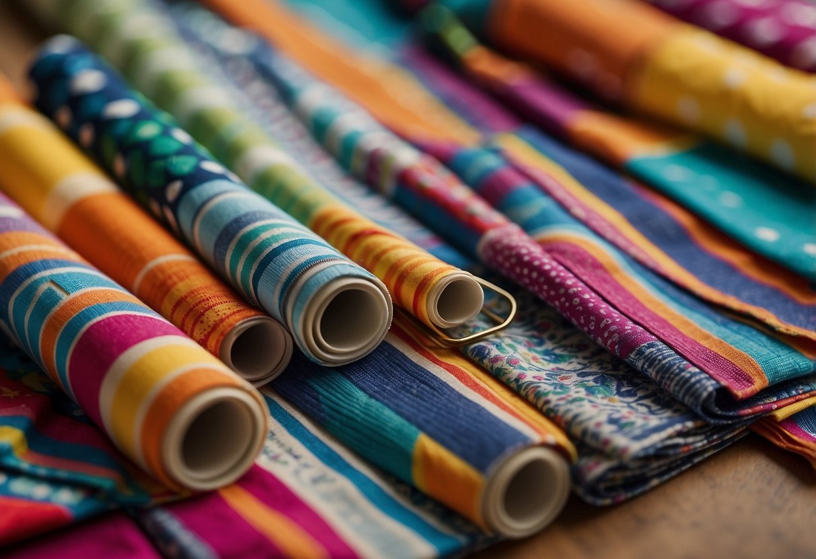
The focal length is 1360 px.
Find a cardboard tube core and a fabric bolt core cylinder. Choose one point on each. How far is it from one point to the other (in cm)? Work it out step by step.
Cardboard tube core: pixel (214, 439), depth ≈ 47.7 cm
Fabric bolt core cylinder: pixel (214, 209), depth ≈ 51.9 cm
Gap in the image plane ≈ 8.3 cm
Depth gap = 51.9 - 47.7 = 4.2 cm
Distance = sqrt(gap in the image plane^2 + depth gap^2) = sqrt(8.3^2 + 4.2^2) = 9.3 cm
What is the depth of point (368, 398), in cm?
49.5
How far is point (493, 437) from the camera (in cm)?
46.2
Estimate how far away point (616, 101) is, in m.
0.690
